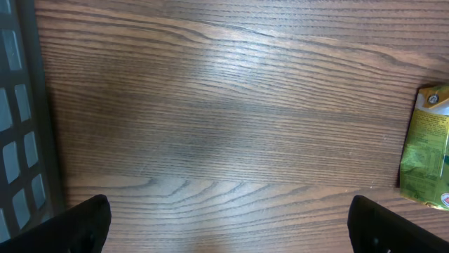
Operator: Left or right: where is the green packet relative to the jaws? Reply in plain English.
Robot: right
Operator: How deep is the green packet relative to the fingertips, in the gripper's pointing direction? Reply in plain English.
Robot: Estimated 13.9 centimetres.
